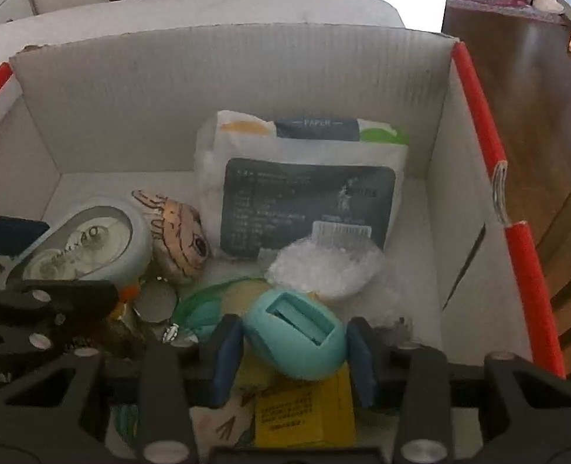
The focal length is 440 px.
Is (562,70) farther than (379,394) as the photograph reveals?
Yes

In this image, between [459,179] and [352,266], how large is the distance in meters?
0.069

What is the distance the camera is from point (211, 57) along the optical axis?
22.6 centimetres

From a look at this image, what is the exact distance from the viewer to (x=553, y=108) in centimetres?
150.9

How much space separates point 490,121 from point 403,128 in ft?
0.298

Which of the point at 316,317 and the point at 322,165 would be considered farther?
the point at 322,165

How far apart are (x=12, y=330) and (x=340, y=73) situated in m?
0.199

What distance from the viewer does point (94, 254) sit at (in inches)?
7.26

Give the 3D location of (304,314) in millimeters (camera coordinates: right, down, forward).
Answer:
(6, 28, 144)

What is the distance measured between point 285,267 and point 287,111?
0.098 m

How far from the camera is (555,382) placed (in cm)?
7.3

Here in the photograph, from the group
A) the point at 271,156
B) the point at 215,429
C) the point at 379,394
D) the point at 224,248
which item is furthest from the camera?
the point at 224,248

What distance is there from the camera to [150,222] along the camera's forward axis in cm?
22.1

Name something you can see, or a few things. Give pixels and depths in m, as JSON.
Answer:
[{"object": "yellow packet", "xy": [303, 405], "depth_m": 0.156}, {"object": "cardboard box", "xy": [224, 72], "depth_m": 0.233}, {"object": "teal egg-shaped sharpener", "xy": [295, 334], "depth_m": 0.135}]

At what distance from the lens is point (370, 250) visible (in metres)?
0.235

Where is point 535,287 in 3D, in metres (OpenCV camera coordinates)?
(0.078, 0.018, 0.119)

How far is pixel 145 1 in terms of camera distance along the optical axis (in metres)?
0.493

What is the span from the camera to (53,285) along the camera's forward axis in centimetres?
14.4
